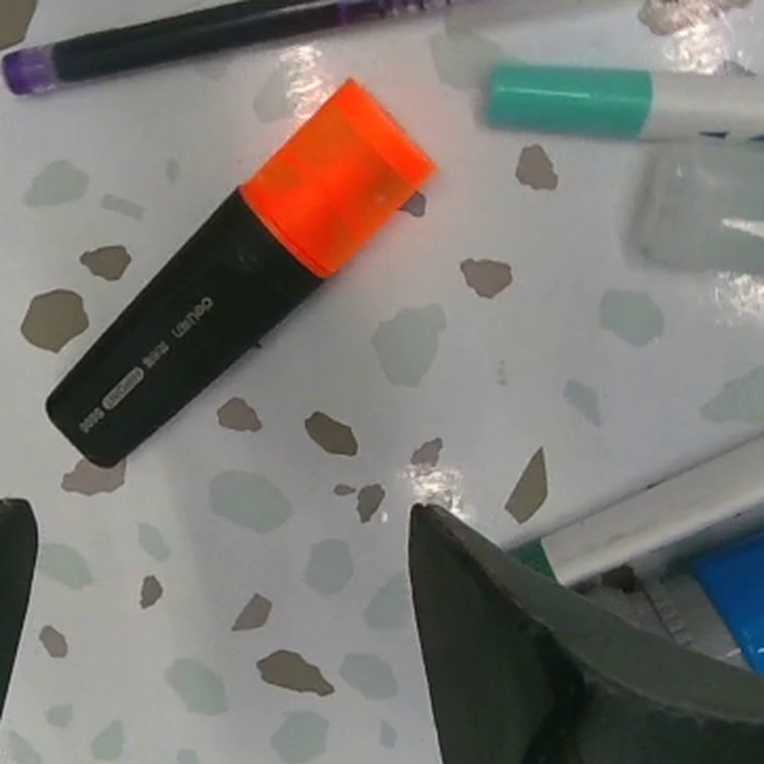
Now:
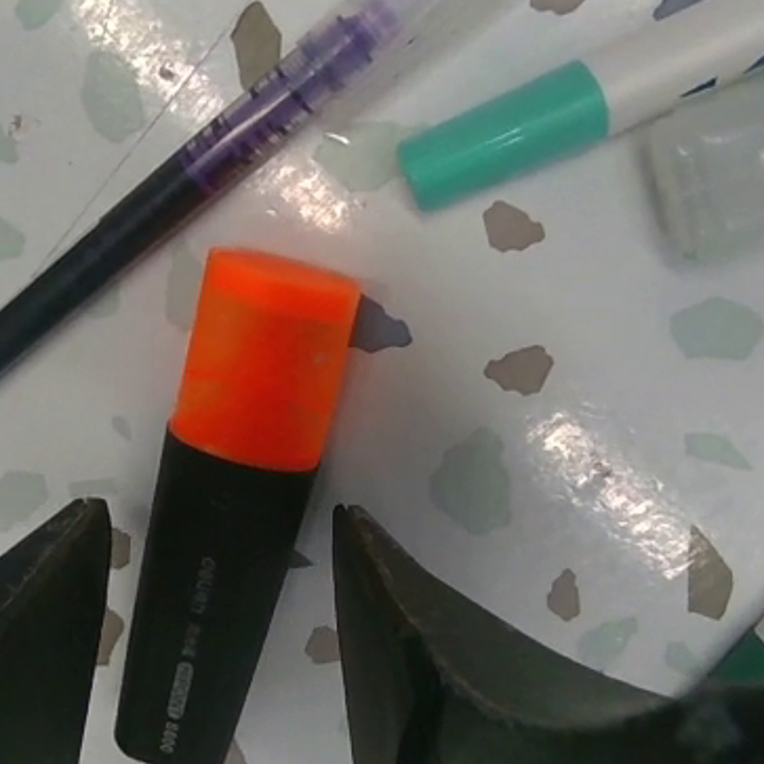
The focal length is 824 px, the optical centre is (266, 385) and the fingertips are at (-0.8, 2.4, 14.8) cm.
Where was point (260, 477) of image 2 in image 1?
[287, 261]
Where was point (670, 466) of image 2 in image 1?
[548, 398]
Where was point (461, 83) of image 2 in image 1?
[562, 44]
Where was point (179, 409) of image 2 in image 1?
[256, 180]
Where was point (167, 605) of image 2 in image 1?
[152, 320]
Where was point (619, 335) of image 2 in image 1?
[566, 286]
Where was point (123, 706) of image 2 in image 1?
[67, 380]
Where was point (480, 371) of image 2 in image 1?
[458, 262]
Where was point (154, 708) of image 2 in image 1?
[94, 392]
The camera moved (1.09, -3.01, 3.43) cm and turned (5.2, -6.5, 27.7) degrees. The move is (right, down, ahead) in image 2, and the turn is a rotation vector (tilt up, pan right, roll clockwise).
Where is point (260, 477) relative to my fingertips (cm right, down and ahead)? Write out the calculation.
Match in image 1: (287, 261)
Lens distortion: small
Without the rotation = (287, 261) rotated by (-5.2, 6.5, -27.7) degrees = (335, 316)
Shift in y = 316 - 477 = -161 px
Pixels from centre = 316 - 385 = -69 px
Depth = (focal length × move down - pixels from centre × move ahead) / shift = (824 × (-3.01) - (-69) × 3.43) / (-161) = (-2480.24 - (-236.67)) / (-161) = -2243.57 / (-161) = 13.9 cm
Right of the camera = (x - centre x) × depth / focal length = (260 - 266) × 13.9 / 824 = -0.1 cm
Down from the camera = (y - centre y) × depth / focal length = (477 - 385) × 13.9 / 824 = 1.6 cm
From the fingertips = (right, down, depth) - fingertips = (-0.1, 1.6, 13.9) - (-0.8, 2.4, 14.8) = (0.7, -0.8, -0.9) cm
Is that point where the fingertips would close? maybe
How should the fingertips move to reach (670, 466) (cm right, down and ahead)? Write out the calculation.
Match in image 1: (548, 398)
Lens distortion: small
Without the rotation = (548, 398) rotated by (-5.2, 6.5, -27.7) degrees = (643, 311)
Shift in y = 311 - 466 = -155 px
Pixels from centre = 311 - 385 = -74 px
Depth = (focal length × move down - pixels from centre × move ahead) / shift = (824 × (-3.01) - (-74) × 3.43) / (-155) = (-2480.24 - (-253.82)) / (-155) = -2226.42 / (-155) = 14.4 cm
Right of the camera = (x - centre x) × depth / focal length = (670 - 266) × 14.4 / 824 = 7.1 cm
Down from the camera = (y - centre y) × depth / focal length = (466 - 385) × 14.4 / 824 = 1.4 cm
From the fingertips = (right, down, depth) - fingertips = (7.1, 1.4, 14.4) - (-0.8, 2.4, 14.8) = (7.9, -1.0, -0.4) cm
Is that point where the fingertips would close? no
